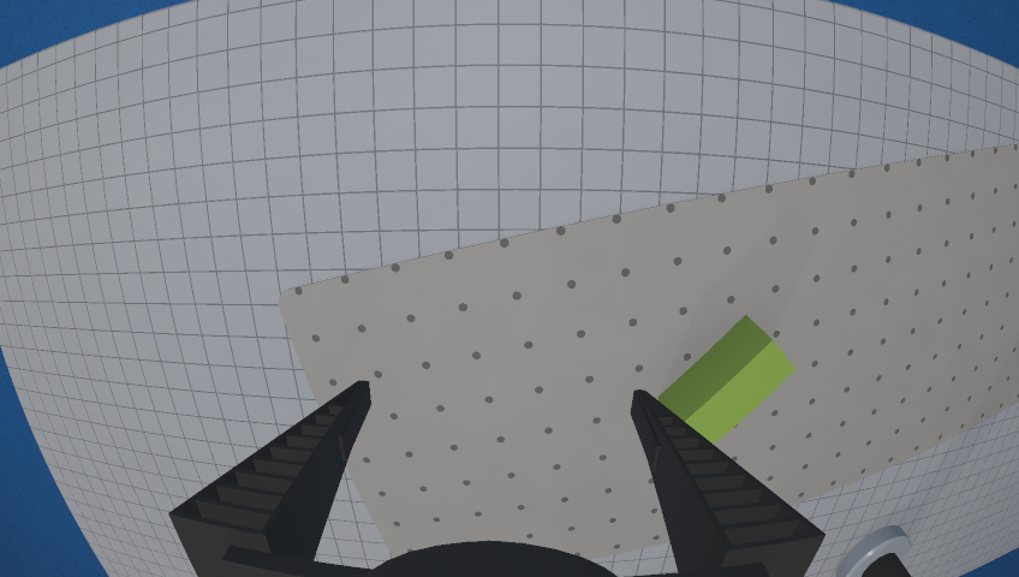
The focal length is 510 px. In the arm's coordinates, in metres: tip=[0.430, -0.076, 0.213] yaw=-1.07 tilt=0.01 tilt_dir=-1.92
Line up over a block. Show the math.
Block: pixel (728, 381)
Going straight down, the gripper lands at: (503, 293)
Gap right in the image ≈ 0.133 m
Gap up in the image ≈ -0.036 m
Image right, in the arm's axes = (cos(yaw), sin(yaw)) = (cos(-1.07), sin(-1.07)) = (0.480, -0.877)
Image up, in the arm's axes = (-sin(yaw), cos(yaw)) = (0.877, 0.480)
Move = gap right × image right + gap up × image up = 0.133 × (0.480, -0.877) + (-0.036) × (0.877, 0.480) = (0.032, -0.134) m
Target = tip + move = (0.430, -0.076) + (0.032, -0.134) = (0.462, -0.210) m
Length of the move = √(0.032² + (-0.134)²) = 0.138 m
Lined up to begin with (within 0.02 m)? 0.138 ≥ 0.02, so no
